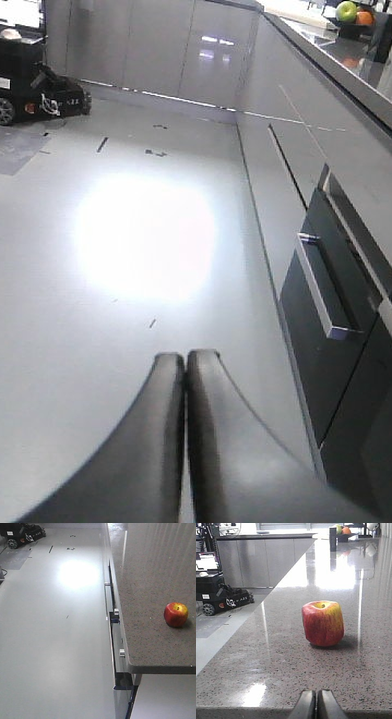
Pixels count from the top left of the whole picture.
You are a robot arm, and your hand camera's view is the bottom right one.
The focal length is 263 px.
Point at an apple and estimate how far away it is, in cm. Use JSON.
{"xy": [323, 623], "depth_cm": 38.8}
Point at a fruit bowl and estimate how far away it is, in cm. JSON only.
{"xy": [341, 531], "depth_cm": 223.5}
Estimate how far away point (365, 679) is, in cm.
32.6
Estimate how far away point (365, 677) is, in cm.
33.1
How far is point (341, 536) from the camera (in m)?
2.19
